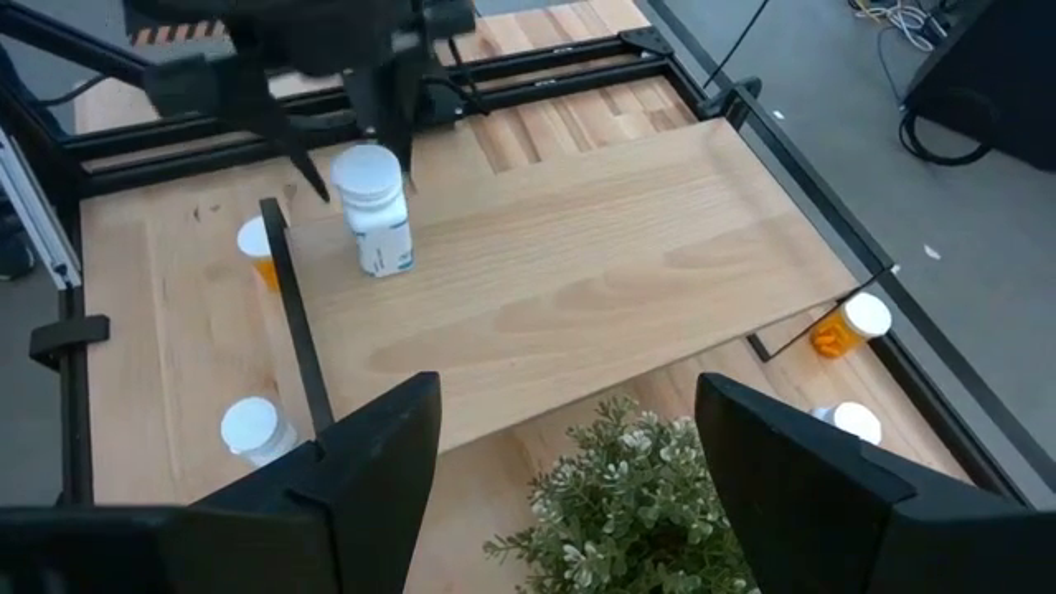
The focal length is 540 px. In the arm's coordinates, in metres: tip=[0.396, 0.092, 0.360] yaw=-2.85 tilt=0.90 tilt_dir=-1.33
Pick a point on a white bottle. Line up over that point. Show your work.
White bottle: pixel (375, 210)
Going straight down, the gripper lands at: (512, 543)
Offset right in the image ≈ -0.090 m
Offset up in the image ≈ 0.173 m
Image right, in the arm's axes = (cos(yaw), sin(yaw)) = (cos(-2.85), sin(-2.85)) = (-0.958, -0.287)
Image up, in the arm's axes = (-sin(yaw), cos(yaw)) = (0.287, -0.958)
Move = offset right * image right + offset up * image up = -0.090 * (-0.958, -0.287) + 0.173 * (0.287, -0.958) = (0.136, -0.140) m
Goal = tip + move = (0.396, 0.092) + (0.136, -0.140) = (0.532, -0.048) m
Length of the move = sqrt(0.136^2 + (-0.140)^2) = 0.195 m
Lined up already (within 0.02 m)? 0.195 >= 0.02, so no
